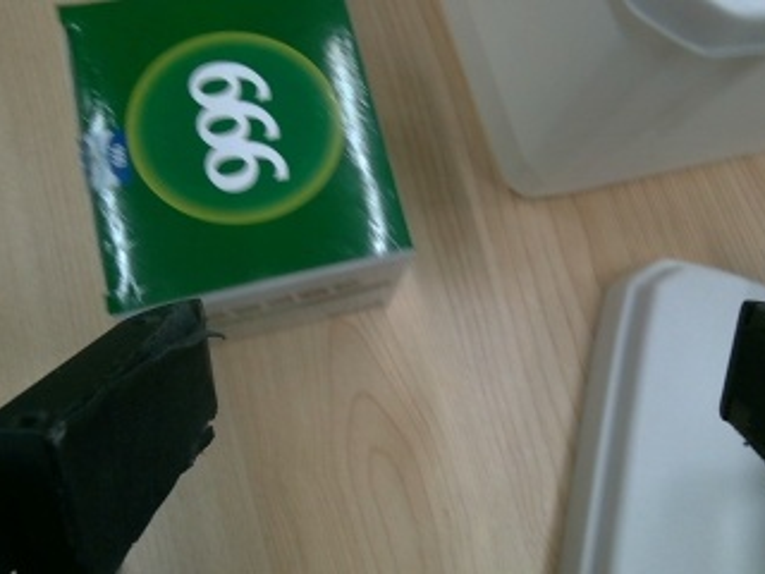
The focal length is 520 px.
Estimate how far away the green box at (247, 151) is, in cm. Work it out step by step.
Real size ~ 7.4 cm
Opposite edges: (89, 178), (379, 130)
Apparent size = sqrt((379 - 89)**2 + (178 - 130)**2) = 294 px
Distance = focal length * real size / apparent size = 520 * 7.4 / 294 = 13.1 cm
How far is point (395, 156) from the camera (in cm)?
22.1
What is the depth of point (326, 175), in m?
0.14
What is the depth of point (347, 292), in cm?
16.3
